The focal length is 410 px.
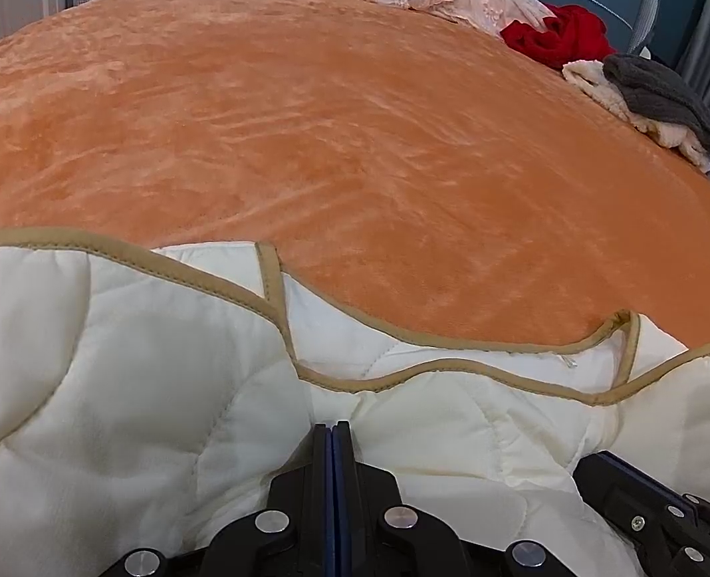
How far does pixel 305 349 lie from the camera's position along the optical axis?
0.14m

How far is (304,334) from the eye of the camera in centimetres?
14.1

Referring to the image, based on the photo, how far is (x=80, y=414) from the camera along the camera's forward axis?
76 millimetres

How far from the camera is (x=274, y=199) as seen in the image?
0.19 m

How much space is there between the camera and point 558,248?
229 mm

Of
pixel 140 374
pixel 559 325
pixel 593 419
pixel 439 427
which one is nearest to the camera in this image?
pixel 140 374

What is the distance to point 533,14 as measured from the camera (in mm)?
1002

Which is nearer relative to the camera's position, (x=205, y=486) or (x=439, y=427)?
(x=205, y=486)

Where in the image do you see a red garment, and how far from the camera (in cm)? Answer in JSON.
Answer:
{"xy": [560, 33], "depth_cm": 97.0}

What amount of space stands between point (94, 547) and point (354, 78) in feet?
1.24

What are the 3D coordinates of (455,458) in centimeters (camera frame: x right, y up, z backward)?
(3.3, -5.3, -12.1)

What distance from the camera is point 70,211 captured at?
0.15 metres

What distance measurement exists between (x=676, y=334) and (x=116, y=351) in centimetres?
30.3

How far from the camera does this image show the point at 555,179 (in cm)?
30.5

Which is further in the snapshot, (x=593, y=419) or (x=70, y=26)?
(x=70, y=26)

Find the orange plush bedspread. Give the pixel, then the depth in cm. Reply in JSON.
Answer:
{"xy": [286, 125], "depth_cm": 24.4}

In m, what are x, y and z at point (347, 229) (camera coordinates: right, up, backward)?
(-0.003, 0.027, -0.186)

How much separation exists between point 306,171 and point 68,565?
19.9 cm

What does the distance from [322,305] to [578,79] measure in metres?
1.08
